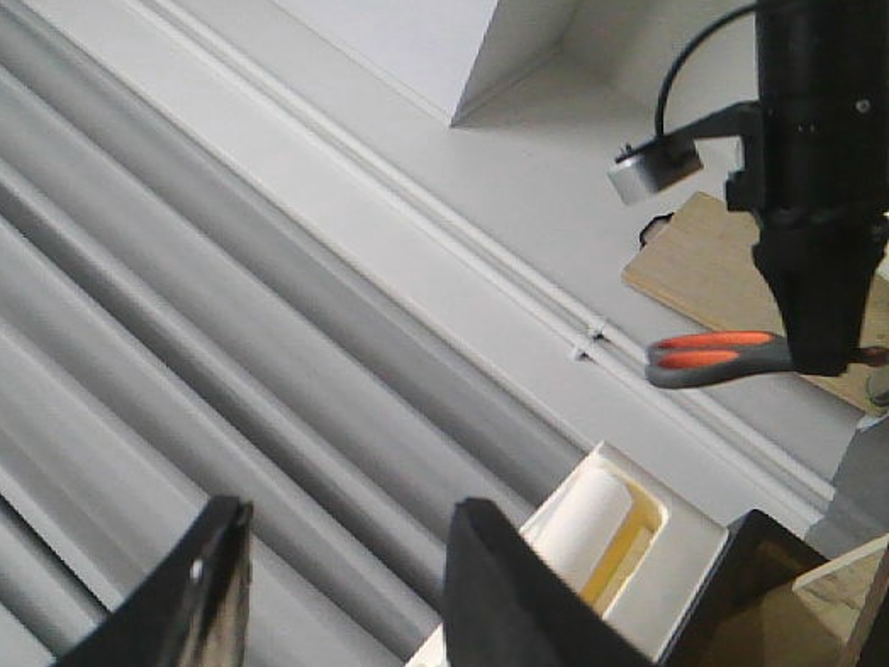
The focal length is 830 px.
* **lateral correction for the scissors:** Right.
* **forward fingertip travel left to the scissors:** 31.8 cm.
